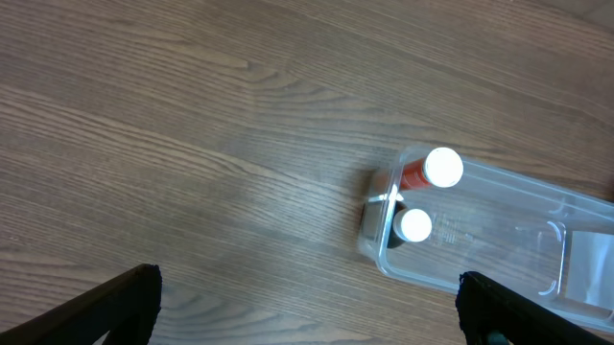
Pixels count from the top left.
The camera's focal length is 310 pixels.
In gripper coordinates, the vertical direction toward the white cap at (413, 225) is down.
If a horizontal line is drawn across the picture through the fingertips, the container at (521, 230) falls above it.
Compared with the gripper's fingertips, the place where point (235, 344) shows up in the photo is lower.
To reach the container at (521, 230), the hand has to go right.
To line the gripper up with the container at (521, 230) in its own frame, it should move 296 millimetres right and 187 millimetres down.
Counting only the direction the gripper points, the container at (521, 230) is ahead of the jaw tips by 279 millimetres.
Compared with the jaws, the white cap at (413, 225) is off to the right.
